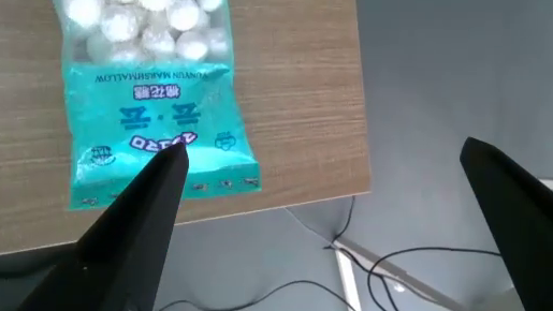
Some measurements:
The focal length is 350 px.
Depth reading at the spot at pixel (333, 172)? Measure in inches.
roughly 13.5 inches
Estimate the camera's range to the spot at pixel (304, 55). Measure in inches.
roughly 13.5 inches
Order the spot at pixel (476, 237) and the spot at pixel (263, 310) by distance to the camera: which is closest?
the spot at pixel (263, 310)
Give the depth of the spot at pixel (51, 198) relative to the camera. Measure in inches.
roughly 11.0 inches
